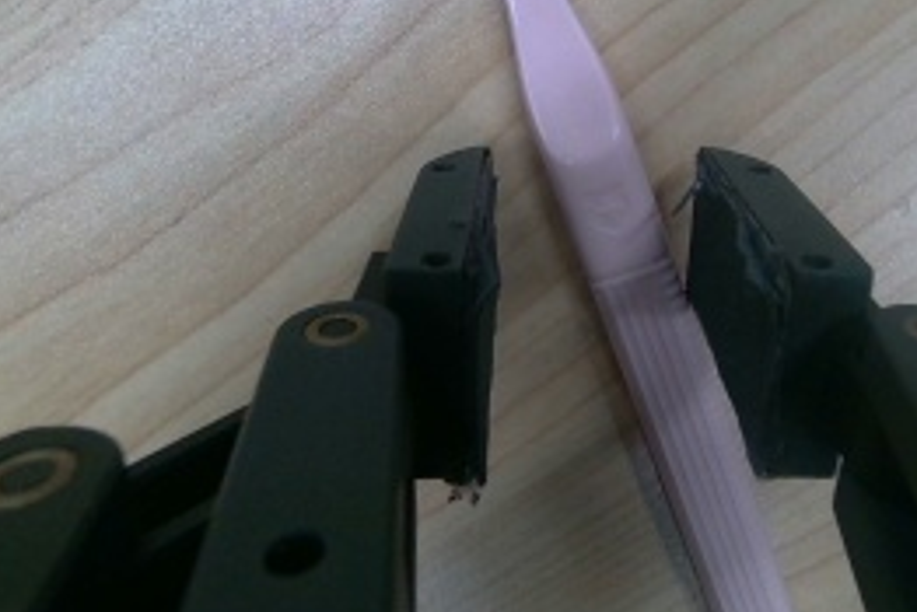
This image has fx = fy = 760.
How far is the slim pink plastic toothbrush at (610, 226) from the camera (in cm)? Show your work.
Actual size ~ 1.3 cm
Edge pixels: (575, 240), (657, 209)
Size in the image = sqrt((657 - 575)**2 + (240 - 209)**2) = 88 px
Depth = focal length * actual size / size in the image = 760 * 1.3 / 88 = 11.2 cm
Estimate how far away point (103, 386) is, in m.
0.111
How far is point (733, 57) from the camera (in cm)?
11.0
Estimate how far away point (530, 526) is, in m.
0.124
